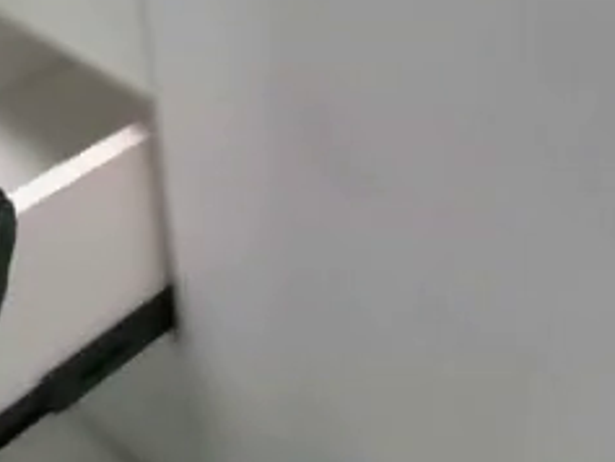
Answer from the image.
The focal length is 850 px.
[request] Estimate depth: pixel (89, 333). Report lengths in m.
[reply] approx. 0.547 m
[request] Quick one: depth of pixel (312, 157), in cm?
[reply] approx. 38.8 cm
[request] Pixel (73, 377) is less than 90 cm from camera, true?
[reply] yes
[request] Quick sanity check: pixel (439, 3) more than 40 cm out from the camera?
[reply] no
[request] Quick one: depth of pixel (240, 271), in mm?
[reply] approx. 487 mm
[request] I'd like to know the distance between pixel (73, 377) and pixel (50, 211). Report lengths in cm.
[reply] approx. 13.1 cm
